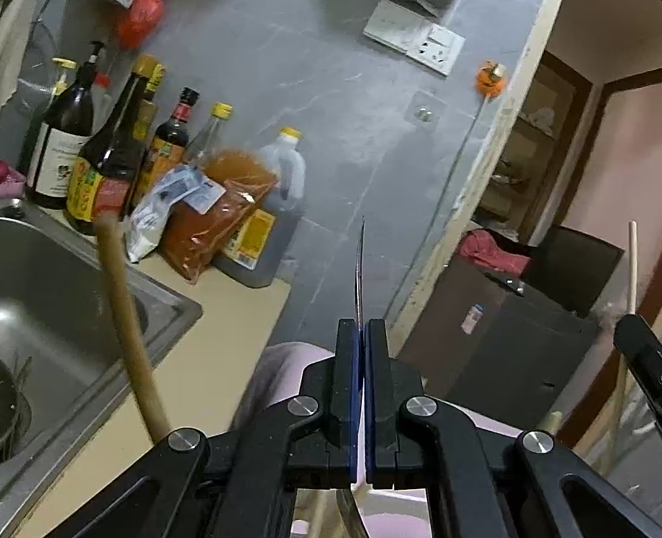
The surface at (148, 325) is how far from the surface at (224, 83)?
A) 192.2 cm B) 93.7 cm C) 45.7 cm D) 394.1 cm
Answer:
C
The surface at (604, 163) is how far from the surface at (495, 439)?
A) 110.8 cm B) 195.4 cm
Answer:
B
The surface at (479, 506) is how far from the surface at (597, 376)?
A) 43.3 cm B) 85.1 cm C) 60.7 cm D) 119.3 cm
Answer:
D
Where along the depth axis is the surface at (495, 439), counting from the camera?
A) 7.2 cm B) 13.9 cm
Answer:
A
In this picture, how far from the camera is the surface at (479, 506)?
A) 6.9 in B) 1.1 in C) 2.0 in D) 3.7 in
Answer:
C
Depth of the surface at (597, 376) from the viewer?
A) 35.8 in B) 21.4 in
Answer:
A
